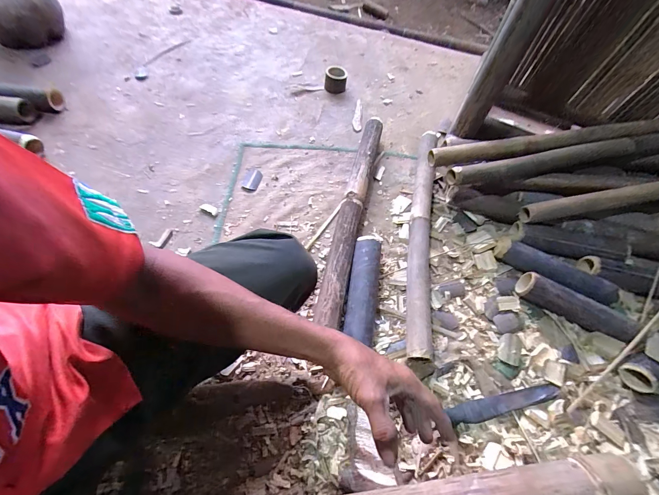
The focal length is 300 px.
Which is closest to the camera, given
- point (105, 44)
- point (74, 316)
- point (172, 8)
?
point (74, 316)

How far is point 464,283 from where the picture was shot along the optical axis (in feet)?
2.33

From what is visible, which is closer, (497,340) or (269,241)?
(269,241)

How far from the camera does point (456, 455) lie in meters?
0.54

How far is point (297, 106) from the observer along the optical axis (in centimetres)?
98.1

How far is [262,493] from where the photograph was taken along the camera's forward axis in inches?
19.44

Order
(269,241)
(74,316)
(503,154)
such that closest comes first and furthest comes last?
(74,316), (269,241), (503,154)

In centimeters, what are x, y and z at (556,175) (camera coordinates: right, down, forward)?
(57.0, -18.0, 76.0)

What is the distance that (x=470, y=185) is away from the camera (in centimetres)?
74.3

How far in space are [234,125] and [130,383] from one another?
2.517 feet

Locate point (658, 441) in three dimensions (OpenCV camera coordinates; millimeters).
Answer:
(609, 359, 562)

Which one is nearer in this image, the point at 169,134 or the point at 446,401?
the point at 446,401

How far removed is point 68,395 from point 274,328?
0.21m

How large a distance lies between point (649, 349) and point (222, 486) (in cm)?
82.8

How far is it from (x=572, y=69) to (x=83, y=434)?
4.230 ft

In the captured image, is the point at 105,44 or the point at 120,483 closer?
the point at 120,483

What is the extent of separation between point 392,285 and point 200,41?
1.11 meters

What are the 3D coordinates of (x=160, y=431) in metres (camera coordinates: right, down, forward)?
(-0.294, 0.321, 0.529)

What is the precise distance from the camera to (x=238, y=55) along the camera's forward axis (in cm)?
106.4

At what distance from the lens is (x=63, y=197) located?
22.9 cm

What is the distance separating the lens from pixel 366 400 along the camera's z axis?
328 millimetres

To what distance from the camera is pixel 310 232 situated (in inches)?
29.63

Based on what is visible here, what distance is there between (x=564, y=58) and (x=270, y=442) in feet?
3.86
